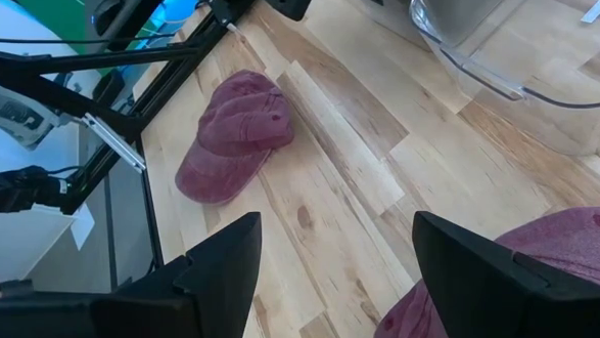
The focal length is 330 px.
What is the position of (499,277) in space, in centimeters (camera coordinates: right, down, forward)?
(4.0, 2.2, 6.4)

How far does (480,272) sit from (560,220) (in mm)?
155

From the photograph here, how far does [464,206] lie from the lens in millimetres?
293

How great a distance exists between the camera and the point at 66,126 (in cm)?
282.9

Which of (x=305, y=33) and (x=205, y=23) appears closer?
(x=305, y=33)

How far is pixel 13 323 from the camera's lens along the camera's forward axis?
1.39 inches

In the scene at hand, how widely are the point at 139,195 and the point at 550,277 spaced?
70.2cm

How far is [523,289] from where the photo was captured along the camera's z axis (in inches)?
2.29

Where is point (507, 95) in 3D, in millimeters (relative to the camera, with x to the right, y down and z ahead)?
(143, -50, 221)

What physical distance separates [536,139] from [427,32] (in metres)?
0.134

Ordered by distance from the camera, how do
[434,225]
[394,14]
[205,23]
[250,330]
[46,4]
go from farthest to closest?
[46,4] > [205,23] > [250,330] > [394,14] > [434,225]

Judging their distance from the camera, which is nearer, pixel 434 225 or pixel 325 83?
pixel 434 225

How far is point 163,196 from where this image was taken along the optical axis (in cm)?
60.0

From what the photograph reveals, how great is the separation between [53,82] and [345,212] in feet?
1.906

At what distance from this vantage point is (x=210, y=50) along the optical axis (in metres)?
0.669

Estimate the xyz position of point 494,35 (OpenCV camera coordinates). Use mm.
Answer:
(198, -136, 327)

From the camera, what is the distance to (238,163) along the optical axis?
45.5 cm

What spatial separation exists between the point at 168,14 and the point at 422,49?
2.445 feet

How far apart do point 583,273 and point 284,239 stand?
0.961 ft

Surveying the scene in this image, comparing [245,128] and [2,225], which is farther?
[2,225]

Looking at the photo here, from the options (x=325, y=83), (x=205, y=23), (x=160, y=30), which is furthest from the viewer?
(x=160, y=30)

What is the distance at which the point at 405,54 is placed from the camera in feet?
1.264

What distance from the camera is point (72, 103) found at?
636 mm
